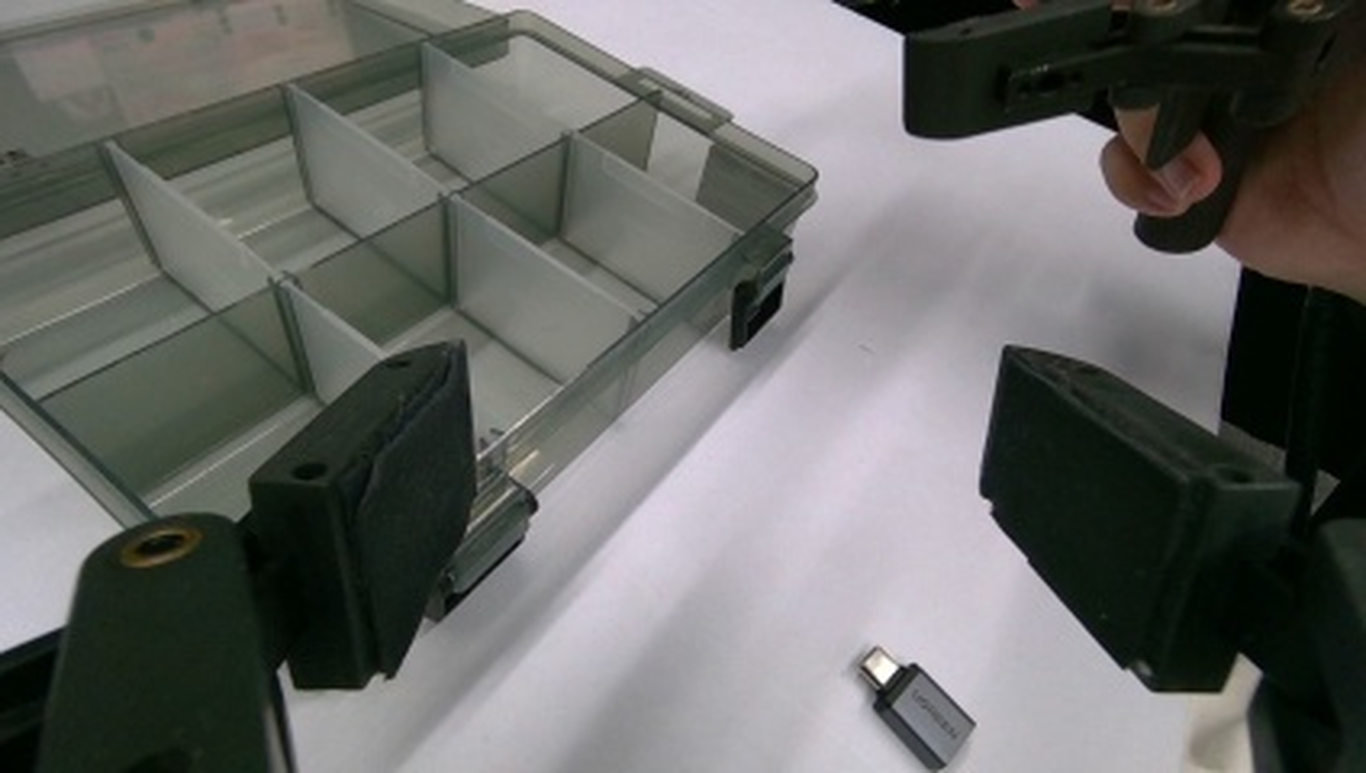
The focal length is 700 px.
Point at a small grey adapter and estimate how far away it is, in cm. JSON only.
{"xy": [919, 713], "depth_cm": 15.7}
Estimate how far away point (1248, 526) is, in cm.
6.8
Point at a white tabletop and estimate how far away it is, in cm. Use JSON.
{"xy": [903, 400], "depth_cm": 23.1}
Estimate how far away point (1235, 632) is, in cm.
7.1
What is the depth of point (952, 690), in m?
0.170
